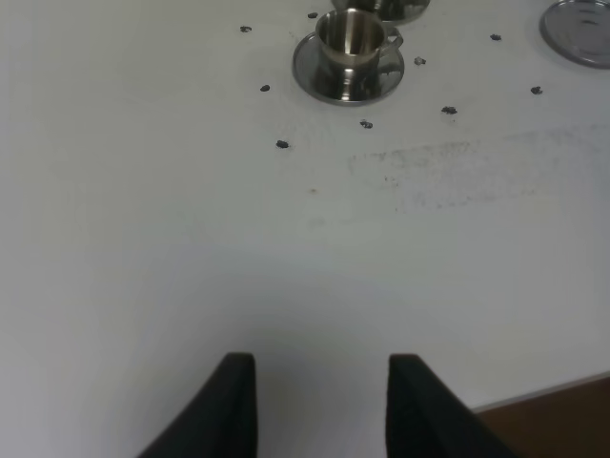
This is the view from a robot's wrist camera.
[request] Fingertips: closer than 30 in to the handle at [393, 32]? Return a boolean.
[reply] True
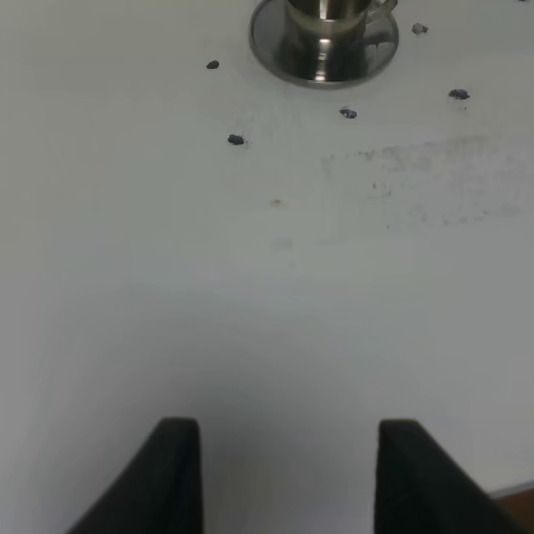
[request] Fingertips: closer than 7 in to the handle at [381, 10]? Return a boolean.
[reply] False
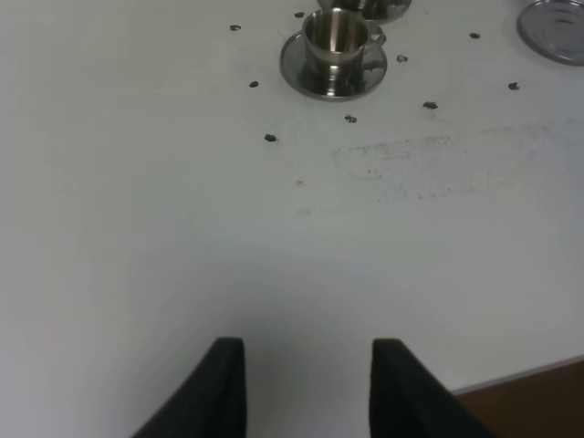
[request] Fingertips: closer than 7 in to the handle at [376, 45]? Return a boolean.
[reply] False
